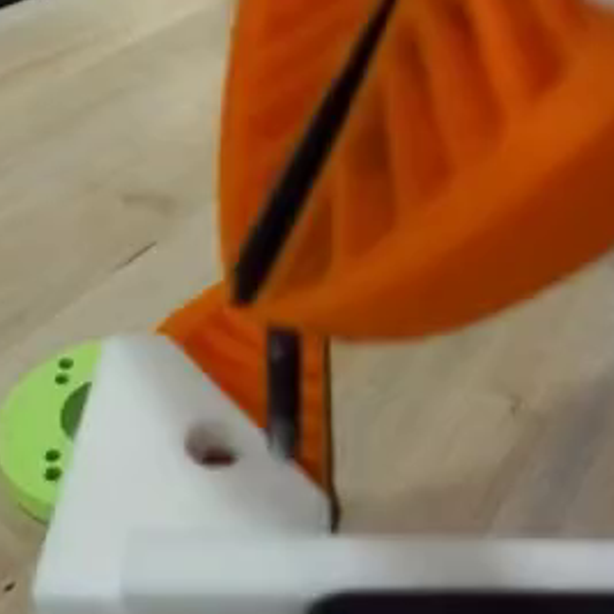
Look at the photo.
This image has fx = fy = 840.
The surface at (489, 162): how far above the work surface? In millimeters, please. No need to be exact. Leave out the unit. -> 246
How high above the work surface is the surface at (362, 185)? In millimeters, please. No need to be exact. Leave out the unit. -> 238
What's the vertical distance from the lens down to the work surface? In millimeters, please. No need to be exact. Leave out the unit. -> 288
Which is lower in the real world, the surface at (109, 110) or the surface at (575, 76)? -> surface at (109, 110)
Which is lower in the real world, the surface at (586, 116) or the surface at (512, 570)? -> surface at (512, 570)
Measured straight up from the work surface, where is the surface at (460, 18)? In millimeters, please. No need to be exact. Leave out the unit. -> 252
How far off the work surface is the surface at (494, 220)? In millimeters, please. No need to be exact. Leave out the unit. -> 242
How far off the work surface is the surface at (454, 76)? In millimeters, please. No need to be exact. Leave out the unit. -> 249
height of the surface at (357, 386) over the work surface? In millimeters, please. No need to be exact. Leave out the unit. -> 0
